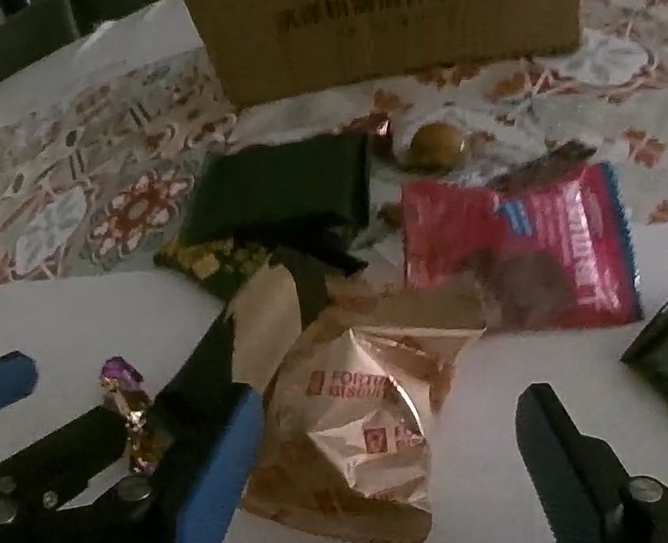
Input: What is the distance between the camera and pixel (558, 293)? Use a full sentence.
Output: Pixel (558, 293) appears at a camera distance of 0.146 m.
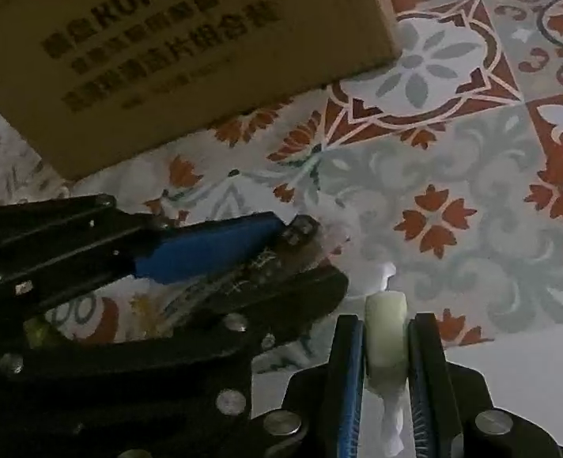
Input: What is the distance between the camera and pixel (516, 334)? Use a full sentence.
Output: Pixel (516, 334) appears at a camera distance of 0.132 m.
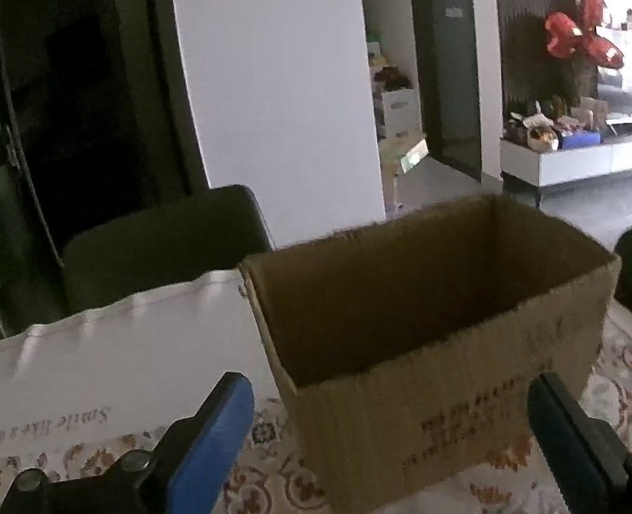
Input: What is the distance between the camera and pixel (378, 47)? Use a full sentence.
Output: Pixel (378, 47) appears at a camera distance of 3.739 m.
